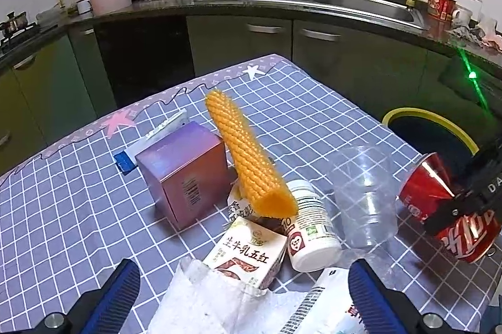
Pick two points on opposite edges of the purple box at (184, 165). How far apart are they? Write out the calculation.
True size ≈ 8.9 cm
Opposite edges: (166, 136), (210, 206)
Apparent size = √((210 - 166)² + (206 - 136)²) = 83 px
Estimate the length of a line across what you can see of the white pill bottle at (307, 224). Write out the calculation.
True size ≈ 4.4 cm
Opposite edges: (284, 232), (329, 217)
Apparent size = √((329 - 284)² + (232 - 217)²) = 47 px
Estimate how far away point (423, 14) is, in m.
0.78
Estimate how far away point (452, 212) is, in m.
0.17
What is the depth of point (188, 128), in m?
0.29
